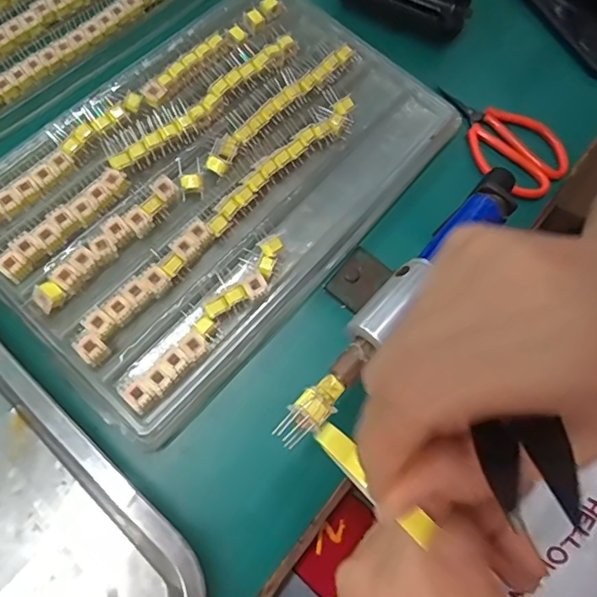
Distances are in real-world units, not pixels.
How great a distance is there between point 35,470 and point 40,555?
42 mm

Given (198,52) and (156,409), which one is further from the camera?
(198,52)

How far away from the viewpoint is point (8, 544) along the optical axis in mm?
277

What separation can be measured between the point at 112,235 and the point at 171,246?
0.124ft

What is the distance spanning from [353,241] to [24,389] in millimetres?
223

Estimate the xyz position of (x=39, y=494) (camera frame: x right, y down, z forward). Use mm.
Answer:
(-144, 107, 285)

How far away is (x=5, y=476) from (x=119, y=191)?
18.0 centimetres

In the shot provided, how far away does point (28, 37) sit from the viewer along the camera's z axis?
14.24 inches

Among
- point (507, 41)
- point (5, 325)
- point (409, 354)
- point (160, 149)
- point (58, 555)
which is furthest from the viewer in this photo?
point (507, 41)

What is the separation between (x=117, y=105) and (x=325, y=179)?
0.157 m

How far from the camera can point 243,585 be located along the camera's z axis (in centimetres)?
29.8

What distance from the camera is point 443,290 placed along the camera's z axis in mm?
158

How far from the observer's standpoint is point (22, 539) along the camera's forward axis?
27.9cm

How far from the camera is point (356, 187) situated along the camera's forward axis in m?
0.361

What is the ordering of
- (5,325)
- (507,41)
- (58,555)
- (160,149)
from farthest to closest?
(507,41) > (160,149) > (5,325) > (58,555)

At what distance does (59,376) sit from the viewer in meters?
0.294

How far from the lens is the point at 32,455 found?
0.947 ft

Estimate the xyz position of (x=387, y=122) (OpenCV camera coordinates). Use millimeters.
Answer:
(68, -135, 376)

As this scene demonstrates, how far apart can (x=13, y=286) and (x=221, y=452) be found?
0.162 metres

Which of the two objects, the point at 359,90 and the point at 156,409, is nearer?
the point at 156,409

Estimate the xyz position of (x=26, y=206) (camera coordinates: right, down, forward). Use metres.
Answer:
(-0.176, -0.060, 0.314)

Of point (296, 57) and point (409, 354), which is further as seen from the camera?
point (296, 57)

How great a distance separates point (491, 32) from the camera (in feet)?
1.590
